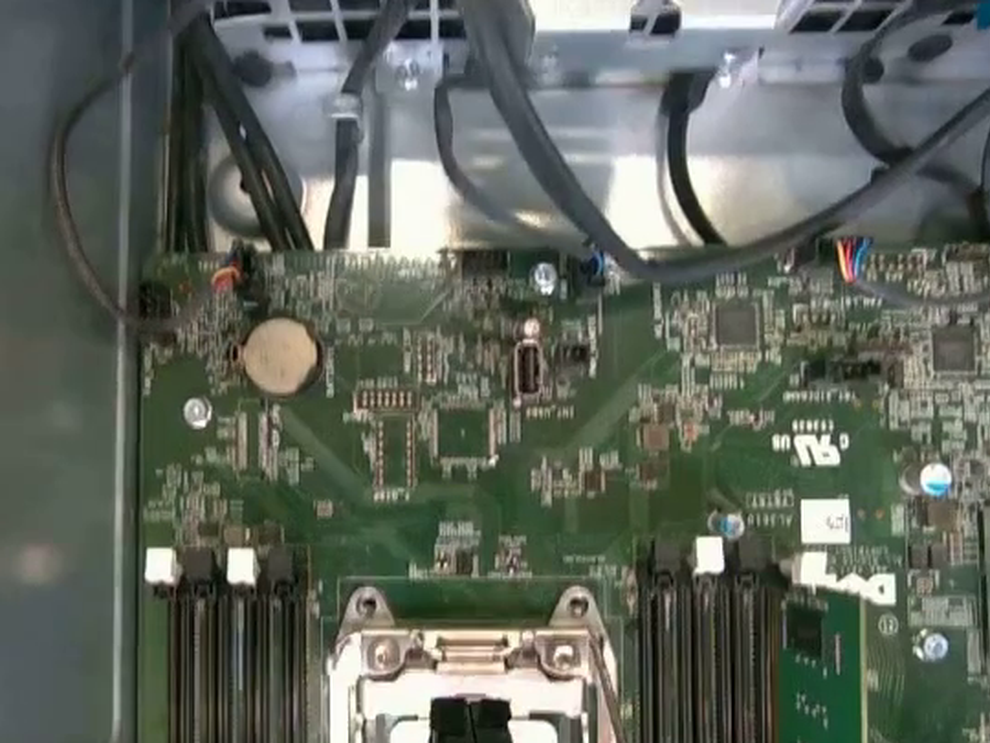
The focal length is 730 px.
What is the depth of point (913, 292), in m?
0.19
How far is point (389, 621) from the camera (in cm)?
19.3
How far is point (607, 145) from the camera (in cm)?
21.2
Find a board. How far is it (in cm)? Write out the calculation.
Position in the image: (510, 430)
Endpoints: (142, 560), (981, 560)
Size in pixels = 981 − 142 = 839 px
Actual size ≈ 21.7 cm
Distance from the camera = focal length × actual size ÷ size in pixels = 730 × 21.7 ÷ 839 = 18.9 cm
